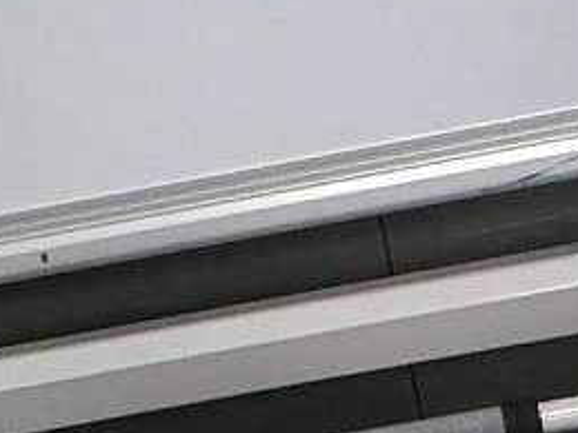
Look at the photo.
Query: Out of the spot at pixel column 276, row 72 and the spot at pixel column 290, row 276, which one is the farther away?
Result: spot at pixel column 290, row 276
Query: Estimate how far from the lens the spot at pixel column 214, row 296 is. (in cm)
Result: 32.1
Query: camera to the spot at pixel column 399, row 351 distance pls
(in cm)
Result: 32.0
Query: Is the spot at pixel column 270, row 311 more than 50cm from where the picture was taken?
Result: no
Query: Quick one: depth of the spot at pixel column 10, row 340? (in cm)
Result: 33.2
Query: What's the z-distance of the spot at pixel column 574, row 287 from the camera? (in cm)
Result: 30.5
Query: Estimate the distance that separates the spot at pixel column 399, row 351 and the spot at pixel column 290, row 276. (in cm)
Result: 3.9
